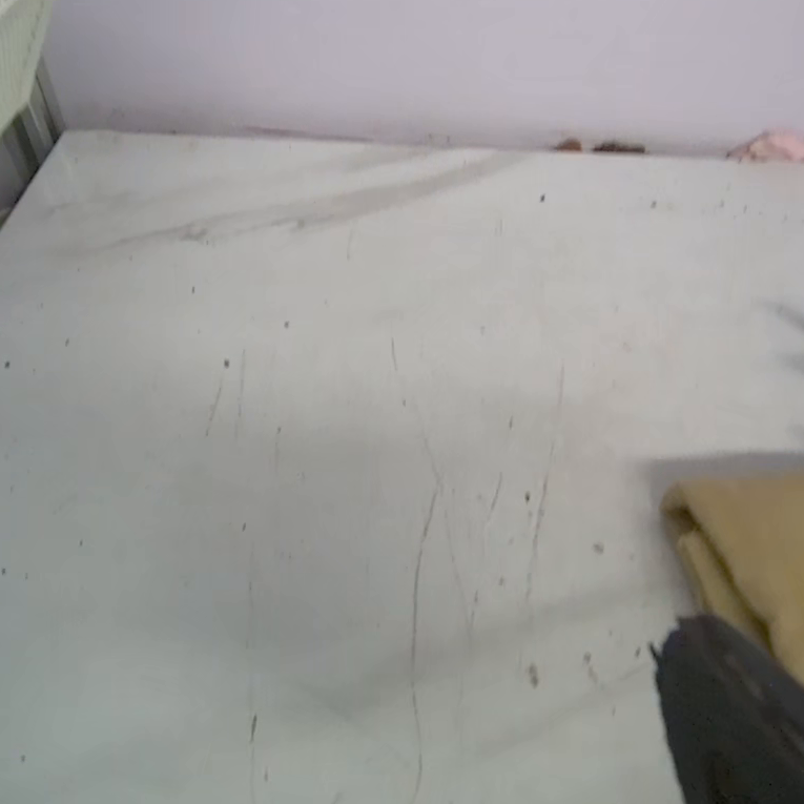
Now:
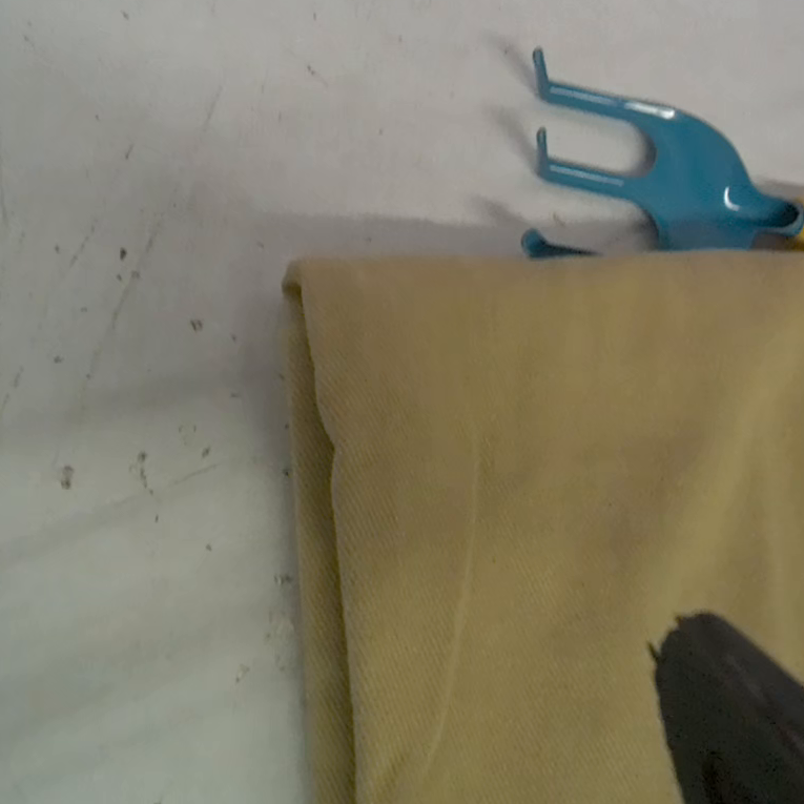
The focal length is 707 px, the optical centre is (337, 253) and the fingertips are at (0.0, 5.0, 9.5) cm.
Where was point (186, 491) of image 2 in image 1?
[630, 686]
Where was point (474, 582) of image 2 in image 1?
out of view
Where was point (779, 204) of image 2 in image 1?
out of view
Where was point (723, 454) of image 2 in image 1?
out of view
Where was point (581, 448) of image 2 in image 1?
out of view
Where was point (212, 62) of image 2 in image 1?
[552, 352]
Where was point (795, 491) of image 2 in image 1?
out of view
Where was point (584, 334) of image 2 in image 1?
out of view
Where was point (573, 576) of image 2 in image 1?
out of view
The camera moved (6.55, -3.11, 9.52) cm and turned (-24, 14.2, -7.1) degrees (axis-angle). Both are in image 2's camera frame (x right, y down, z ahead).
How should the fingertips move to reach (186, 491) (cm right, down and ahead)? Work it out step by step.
In image 1: (630, 686)
Lens distortion: small
With the camera's turn undone = (630, 686) rotated by (24, -14.2, 7.1) degrees = (385, 349)
Shift in x = 385 - 186 = 199 px
Pixels from centre = 385 - 337 = 48 px
Depth = (focal length × move right - pixels from centre × move ahead) / shift = (707 × 6.55 - 48 × 9.52) / 199 = (4630.85 - 456.96) / 199 = 4173.89 / 199 = 21.0 cm
Right of the camera ≈ -4.5 cm
Down from the camera ≈ 6.6 cm
Offset = (right, down, depth) - fingertips = (-4.5, 6.6, 21.0) - (0.0, 5.0, 9.5) = (-4.5, 1.6, 11.5) cm
Is that point where the fingertips would close? no
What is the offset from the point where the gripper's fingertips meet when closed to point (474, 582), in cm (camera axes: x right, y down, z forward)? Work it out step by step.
In image 1: out of view, so can't triangulate
Depth by eye ≈ 18.3 cm
Right of the camera ≈ 3.5 cm
Down from the camera ≈ 8.0 cm
Offset = (right, down, depth) - fingertips = (3.5, 8.0, 18.3) - (0.0, 5.0, 9.5) = (3.5, 3.0, 8.8) cm
Is that point where the fingertips would close? no
